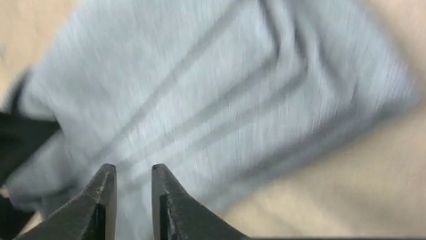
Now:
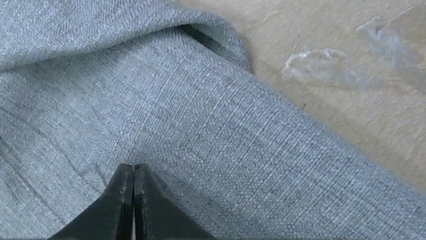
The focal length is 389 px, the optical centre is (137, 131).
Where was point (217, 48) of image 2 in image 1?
out of view
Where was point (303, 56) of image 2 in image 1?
out of view
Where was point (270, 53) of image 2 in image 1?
out of view
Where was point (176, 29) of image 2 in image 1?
out of view
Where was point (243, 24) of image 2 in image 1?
out of view
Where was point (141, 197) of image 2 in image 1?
on the gripper
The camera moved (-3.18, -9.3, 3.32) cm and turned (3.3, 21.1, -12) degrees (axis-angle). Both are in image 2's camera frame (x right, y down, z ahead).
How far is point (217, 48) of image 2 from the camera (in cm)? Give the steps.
Same point in image 1: out of view, so can't triangulate
Estimated depth ≈ 15.0 cm
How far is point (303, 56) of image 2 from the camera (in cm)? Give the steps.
Same point in image 1: out of view, so can't triangulate
Estimated depth ≈ 14.2 cm
